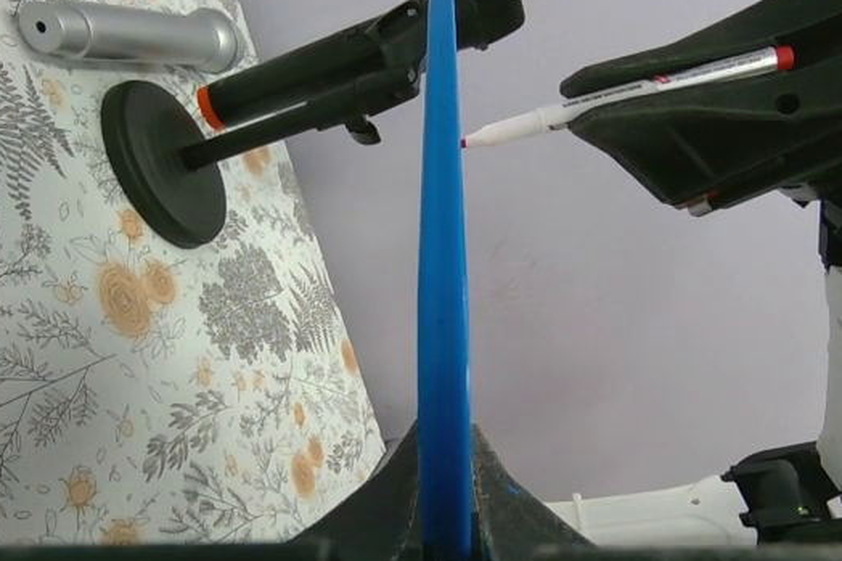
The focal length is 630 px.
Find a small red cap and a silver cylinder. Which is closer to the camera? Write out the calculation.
Small red cap: pixel (784, 53), depth ≈ 23.6 cm
Silver cylinder: pixel (200, 39), depth ≈ 47.2 cm
Comparison: 23.6 < 47.2
Closer to the camera: small red cap
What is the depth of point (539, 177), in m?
0.728
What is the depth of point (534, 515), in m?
0.088
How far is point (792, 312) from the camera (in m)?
0.751
